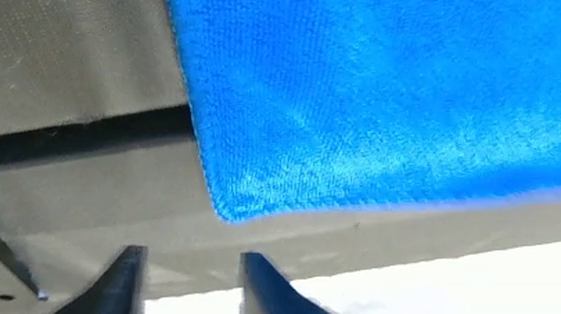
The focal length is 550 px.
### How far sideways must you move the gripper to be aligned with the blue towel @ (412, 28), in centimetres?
right 5.1 centimetres

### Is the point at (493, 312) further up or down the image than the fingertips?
down

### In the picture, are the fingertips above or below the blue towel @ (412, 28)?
below

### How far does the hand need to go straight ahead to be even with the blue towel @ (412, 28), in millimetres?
around 25 millimetres

